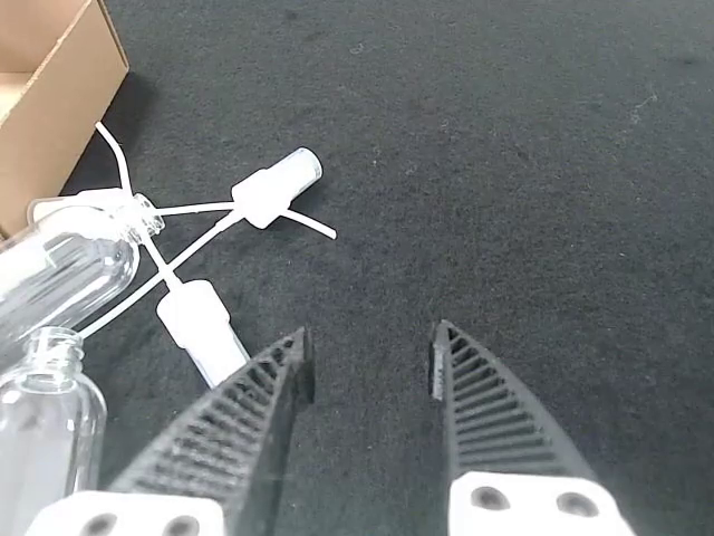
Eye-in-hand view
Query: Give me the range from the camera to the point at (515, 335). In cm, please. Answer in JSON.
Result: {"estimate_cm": 20.3}
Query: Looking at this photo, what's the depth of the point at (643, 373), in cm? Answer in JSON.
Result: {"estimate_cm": 19.2}
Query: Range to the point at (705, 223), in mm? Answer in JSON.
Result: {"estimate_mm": 230}
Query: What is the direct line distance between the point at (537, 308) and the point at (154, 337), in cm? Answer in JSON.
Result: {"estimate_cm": 16.0}
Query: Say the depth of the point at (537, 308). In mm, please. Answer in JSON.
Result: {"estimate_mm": 210}
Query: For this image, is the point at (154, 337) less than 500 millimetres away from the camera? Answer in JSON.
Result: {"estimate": true}
